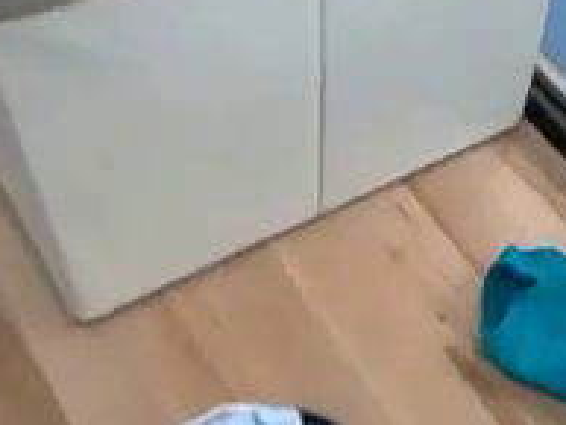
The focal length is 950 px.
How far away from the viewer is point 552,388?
46.2 centimetres

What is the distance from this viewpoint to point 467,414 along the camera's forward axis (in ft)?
1.524

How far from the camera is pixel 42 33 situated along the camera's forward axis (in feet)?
1.181

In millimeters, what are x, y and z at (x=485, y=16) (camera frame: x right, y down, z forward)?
(104, -99, 484)

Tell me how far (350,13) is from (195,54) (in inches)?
3.01

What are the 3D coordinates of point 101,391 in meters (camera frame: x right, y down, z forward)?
(-0.088, 0.090, 0.482)

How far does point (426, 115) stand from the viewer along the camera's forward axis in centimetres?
52.3

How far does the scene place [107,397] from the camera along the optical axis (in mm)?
480

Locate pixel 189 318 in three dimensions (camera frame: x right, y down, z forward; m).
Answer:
(-0.047, 0.056, 0.507)

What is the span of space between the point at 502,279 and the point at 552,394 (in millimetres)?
67

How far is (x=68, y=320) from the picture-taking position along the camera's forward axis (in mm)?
510

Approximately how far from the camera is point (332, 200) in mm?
536

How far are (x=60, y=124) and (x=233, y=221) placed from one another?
0.422ft

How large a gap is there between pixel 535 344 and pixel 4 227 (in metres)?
0.296

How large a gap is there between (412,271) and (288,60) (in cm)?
14.8

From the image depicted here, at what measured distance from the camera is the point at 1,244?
0.542 meters

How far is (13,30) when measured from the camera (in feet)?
1.162
